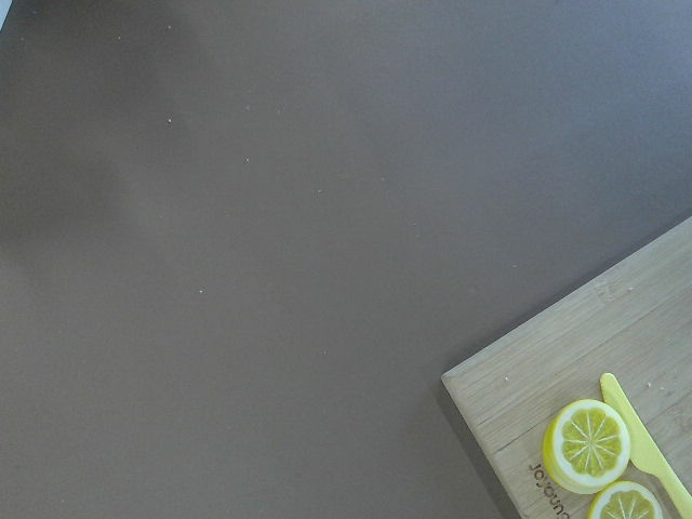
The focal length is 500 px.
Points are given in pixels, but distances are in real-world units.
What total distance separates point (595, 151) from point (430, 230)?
0.529 feet

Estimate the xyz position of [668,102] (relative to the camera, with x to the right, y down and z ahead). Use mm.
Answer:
(283, -141, 439)

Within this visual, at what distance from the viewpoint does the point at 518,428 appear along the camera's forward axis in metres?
0.36

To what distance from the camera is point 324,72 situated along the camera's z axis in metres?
0.40

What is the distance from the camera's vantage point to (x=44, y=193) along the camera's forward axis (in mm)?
364

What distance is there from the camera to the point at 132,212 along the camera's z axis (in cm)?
37.0

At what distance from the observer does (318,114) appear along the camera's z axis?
1.307 ft

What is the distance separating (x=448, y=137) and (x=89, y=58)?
28.5cm

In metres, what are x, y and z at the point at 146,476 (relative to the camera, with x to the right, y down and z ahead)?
(-0.137, 0.147, 0.345)

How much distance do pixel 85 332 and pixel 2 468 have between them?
4.04 inches

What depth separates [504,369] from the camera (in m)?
0.37

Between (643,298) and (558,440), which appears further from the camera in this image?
(643,298)

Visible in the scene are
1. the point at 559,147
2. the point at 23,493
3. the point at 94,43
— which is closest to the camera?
the point at 23,493

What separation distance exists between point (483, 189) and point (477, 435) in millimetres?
189

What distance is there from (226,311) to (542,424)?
24.5 cm

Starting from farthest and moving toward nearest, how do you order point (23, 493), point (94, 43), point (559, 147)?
point (559, 147) > point (94, 43) > point (23, 493)

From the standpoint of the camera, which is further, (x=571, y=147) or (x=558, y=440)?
(x=571, y=147)

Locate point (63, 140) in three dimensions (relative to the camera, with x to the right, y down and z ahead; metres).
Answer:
(-0.210, -0.091, 0.371)

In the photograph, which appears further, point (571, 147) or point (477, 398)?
point (571, 147)

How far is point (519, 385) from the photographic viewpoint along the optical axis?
370 mm

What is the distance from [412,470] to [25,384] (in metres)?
0.28

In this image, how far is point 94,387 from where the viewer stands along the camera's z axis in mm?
349

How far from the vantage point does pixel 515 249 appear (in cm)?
40.2
